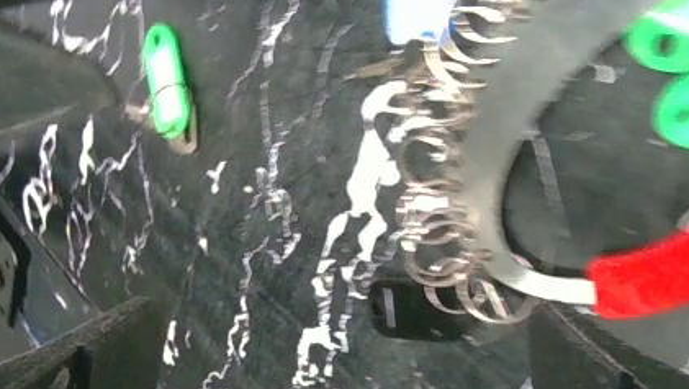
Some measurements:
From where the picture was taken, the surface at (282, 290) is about 29.1 cm away.
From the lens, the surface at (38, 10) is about 37.6 cm away.
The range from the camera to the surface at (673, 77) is 17.7 cm.
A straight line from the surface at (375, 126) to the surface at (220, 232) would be 10.1 cm long.
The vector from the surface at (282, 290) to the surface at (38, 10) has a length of 20.6 cm.
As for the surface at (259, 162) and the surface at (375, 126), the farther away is the surface at (259, 162).
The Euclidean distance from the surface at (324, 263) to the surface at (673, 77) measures 14.3 cm.
